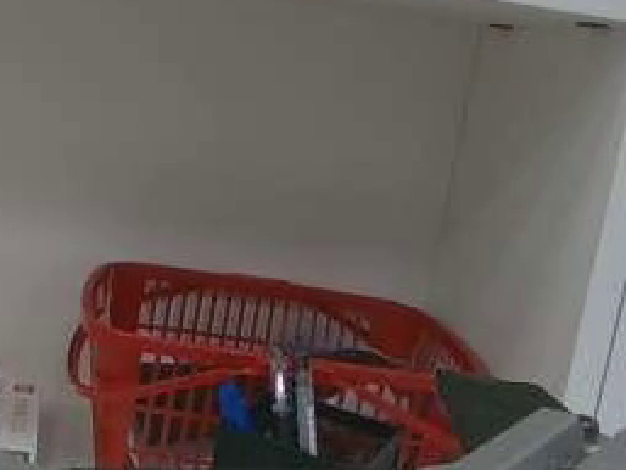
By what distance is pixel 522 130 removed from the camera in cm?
60.2

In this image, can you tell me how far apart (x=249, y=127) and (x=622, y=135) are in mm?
275

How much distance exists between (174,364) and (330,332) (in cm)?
20.3

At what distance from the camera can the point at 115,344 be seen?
52.4 cm

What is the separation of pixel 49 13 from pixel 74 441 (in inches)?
11.53

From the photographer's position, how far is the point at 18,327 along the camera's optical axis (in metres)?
0.677

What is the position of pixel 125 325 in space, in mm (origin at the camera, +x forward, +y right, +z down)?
(665, -133, 63)

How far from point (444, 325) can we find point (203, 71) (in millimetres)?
242

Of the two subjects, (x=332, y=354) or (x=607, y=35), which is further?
(x=332, y=354)

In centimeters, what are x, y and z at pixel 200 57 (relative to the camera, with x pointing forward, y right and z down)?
(66.0, -7.9, -12.5)

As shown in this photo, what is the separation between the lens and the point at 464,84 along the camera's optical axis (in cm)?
69.9

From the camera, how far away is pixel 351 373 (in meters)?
0.538

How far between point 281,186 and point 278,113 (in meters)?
0.053

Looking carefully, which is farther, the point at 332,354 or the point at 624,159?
the point at 332,354

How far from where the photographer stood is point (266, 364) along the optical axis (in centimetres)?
51.8

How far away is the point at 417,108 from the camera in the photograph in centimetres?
69.6

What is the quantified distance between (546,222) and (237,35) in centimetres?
24.9

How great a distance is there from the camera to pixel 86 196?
66.6 cm

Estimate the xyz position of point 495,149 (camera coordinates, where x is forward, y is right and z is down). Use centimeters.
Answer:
(63.7, 11.5, -5.6)

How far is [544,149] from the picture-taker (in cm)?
56.7
